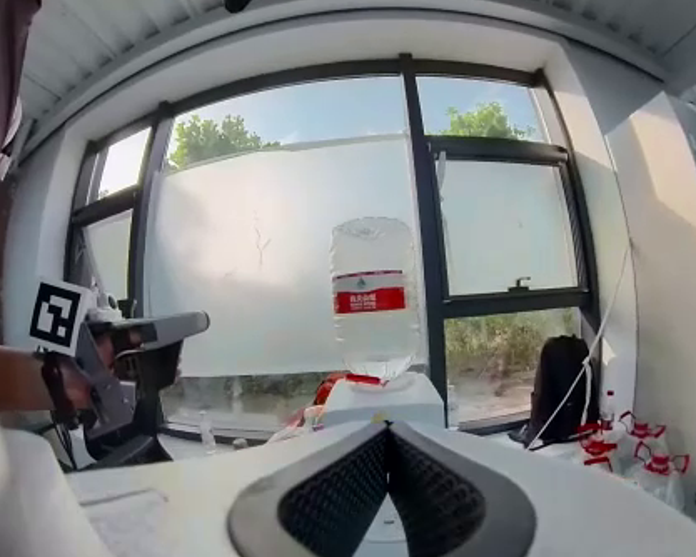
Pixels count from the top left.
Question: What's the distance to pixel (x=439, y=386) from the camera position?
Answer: ~41.2 inches

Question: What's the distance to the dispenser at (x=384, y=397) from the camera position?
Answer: ~23.0 inches

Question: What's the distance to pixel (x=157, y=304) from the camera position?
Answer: ~55.0 inches

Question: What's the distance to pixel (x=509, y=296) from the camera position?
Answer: ~41.2 inches

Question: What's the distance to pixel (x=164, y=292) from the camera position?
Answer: ~54.9 inches

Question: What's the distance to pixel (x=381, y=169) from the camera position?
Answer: ~49.6 inches

